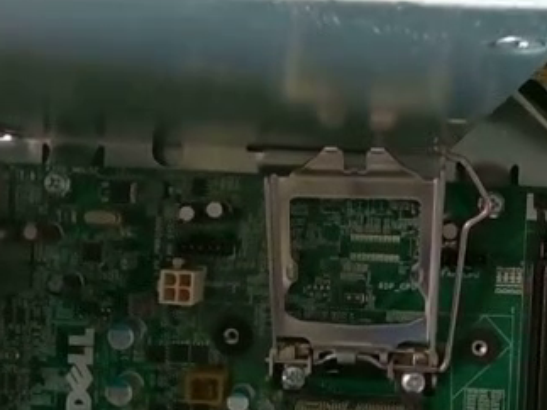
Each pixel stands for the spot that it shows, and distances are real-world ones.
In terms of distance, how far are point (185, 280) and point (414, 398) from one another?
76 mm

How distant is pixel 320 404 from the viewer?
200mm

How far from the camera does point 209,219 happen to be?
20.8 centimetres

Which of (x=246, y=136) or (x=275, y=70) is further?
(x=246, y=136)

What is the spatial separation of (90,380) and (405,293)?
10.0 centimetres

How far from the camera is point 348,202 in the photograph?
0.202 metres

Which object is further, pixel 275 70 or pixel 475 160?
pixel 475 160

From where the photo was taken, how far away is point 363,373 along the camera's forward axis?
198 millimetres

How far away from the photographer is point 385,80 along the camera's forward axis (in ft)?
0.318

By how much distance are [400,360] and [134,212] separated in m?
0.092

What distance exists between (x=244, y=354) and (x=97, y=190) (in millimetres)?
67

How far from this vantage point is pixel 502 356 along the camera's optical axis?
0.194 metres

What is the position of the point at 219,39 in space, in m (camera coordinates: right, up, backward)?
(-0.006, 0.020, -0.082)

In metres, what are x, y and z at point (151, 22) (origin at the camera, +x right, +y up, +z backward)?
(-0.013, 0.020, -0.077)

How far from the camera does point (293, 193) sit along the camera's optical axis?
0.591 feet

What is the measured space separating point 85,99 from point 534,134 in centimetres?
13.5

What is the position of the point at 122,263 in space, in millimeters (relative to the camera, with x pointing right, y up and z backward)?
(-45, -18, -212)

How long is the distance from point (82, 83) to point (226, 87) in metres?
0.026

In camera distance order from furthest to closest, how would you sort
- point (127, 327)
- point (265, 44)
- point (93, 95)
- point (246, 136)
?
point (127, 327)
point (246, 136)
point (93, 95)
point (265, 44)

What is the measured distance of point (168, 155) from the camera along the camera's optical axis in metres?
0.221

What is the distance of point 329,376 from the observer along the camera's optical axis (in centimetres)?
20.0

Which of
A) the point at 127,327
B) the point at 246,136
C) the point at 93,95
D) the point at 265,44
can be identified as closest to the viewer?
the point at 265,44

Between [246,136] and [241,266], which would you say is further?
[241,266]
